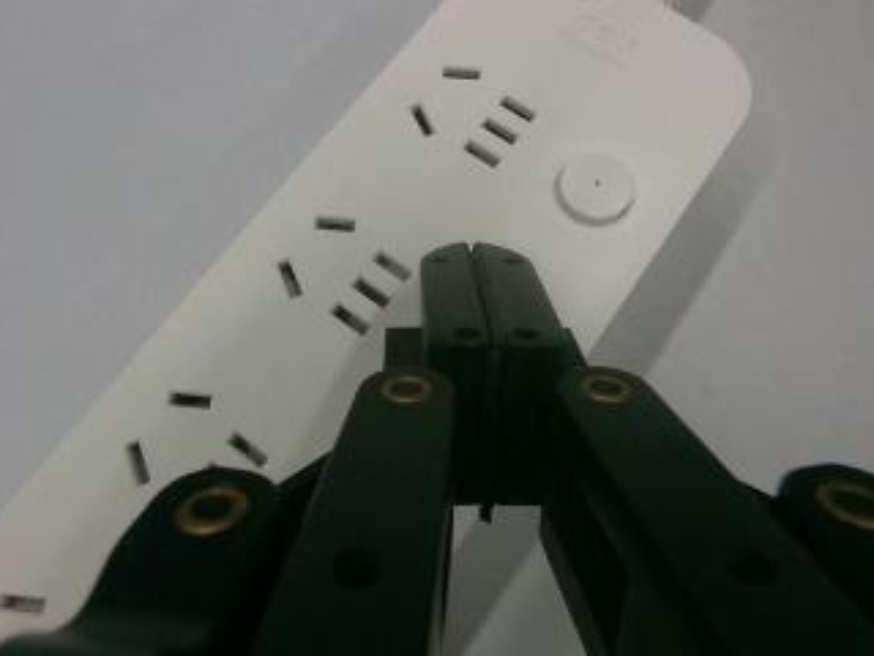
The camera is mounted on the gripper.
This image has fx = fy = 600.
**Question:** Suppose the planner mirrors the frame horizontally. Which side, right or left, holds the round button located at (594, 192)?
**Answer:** Left.

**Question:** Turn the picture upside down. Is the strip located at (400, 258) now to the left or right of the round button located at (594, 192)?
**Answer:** Right.

